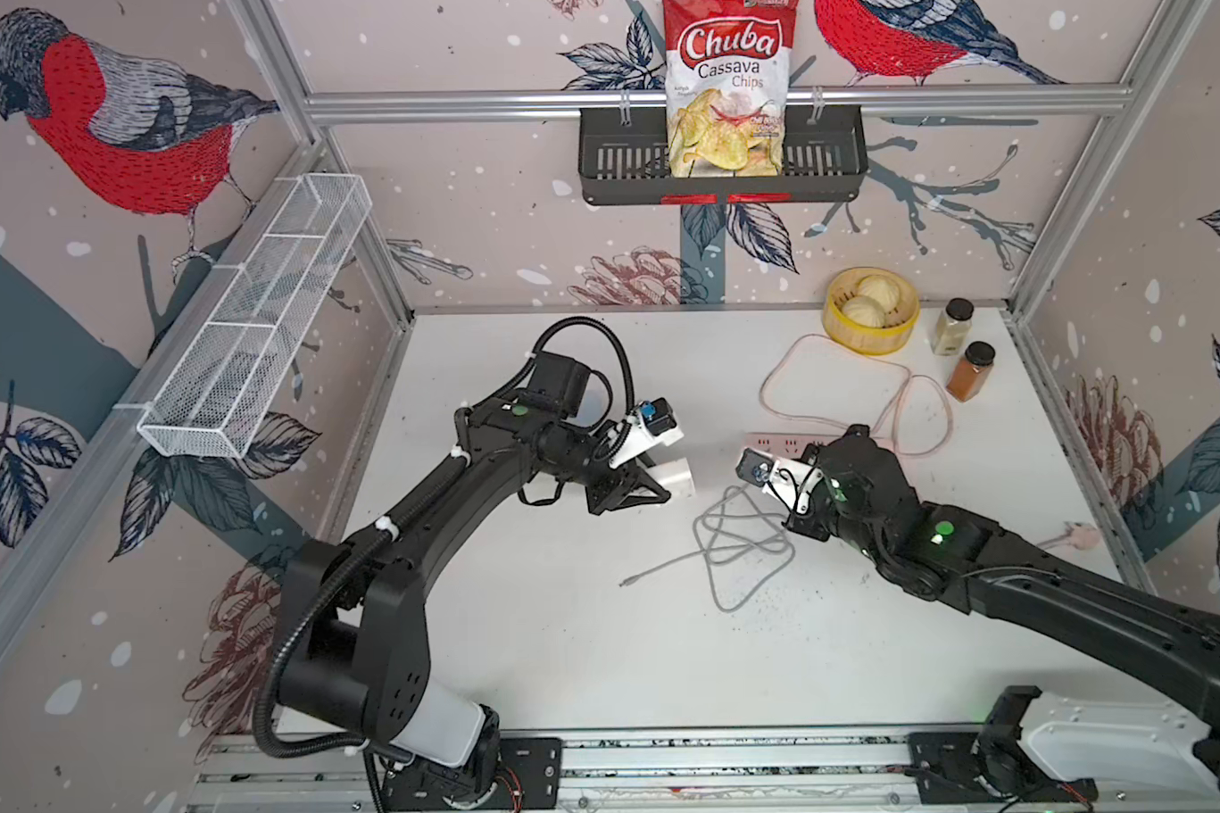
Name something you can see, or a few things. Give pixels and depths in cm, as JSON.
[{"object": "pale spice jar", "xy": [949, 336], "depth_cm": 111.8}, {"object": "aluminium frame crossbar", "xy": [940, 103], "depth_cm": 96.0}, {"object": "red Chuba chips bag", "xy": [727, 49], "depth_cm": 86.2}, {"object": "white bun in steamer", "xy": [875, 296], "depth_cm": 117.3}, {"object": "orange spice jar", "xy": [969, 376], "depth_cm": 104.2}, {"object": "yellow bamboo steamer basket", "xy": [871, 311], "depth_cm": 112.8}]
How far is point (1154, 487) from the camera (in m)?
0.940
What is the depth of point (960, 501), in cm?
98.0
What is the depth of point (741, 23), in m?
0.856
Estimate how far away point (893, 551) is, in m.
0.594
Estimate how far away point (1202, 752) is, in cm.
46.9
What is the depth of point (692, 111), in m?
0.875
